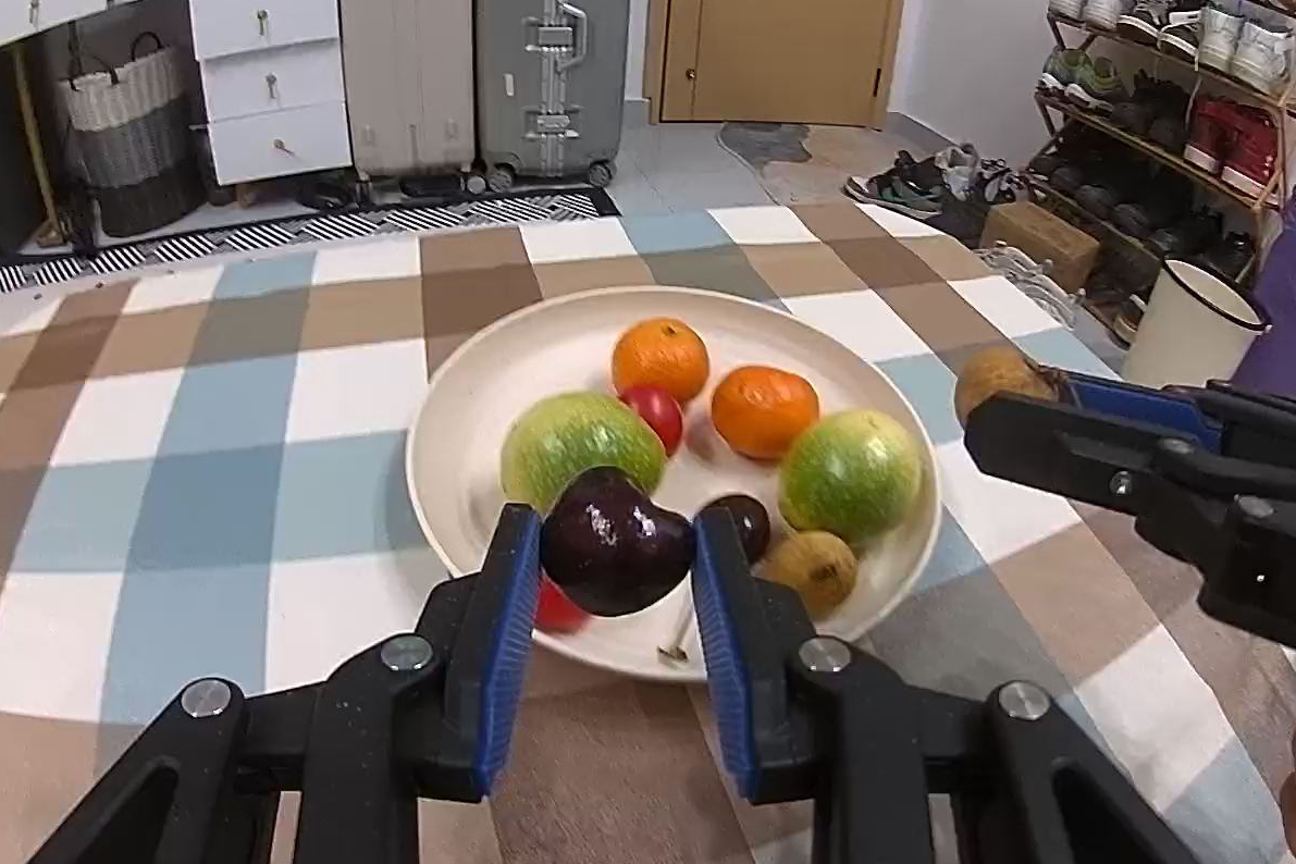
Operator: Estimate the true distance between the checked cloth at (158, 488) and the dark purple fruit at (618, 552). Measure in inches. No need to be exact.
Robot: Around 9 inches
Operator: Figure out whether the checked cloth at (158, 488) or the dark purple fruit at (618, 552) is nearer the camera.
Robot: The dark purple fruit
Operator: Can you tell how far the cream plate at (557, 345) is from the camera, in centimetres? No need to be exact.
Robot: Around 30 centimetres
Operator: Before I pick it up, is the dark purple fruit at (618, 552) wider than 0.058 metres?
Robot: No
